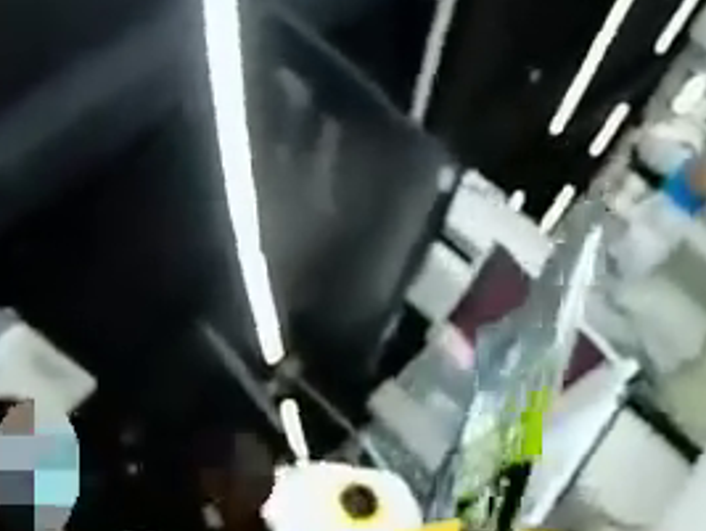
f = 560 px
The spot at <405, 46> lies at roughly 3.4 m from the camera.
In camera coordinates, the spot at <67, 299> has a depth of 2.8 m.
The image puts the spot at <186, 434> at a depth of 4.4 m.
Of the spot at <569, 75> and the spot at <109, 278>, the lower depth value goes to the spot at <109, 278>.
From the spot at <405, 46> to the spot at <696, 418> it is 2.8 m.
